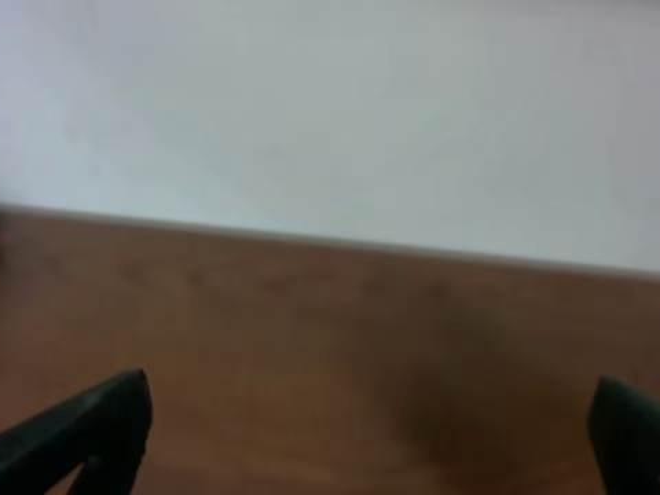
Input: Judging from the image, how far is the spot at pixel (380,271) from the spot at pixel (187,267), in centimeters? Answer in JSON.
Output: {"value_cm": 27}
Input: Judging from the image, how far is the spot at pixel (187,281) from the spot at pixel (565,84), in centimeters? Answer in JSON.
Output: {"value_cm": 53}
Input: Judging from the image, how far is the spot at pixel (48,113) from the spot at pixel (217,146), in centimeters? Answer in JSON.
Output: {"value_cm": 23}
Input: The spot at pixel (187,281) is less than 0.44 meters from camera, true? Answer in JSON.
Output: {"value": false}
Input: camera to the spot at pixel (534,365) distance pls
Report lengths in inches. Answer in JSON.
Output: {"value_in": 20}
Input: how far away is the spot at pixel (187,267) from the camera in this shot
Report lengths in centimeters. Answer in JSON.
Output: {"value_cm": 64}
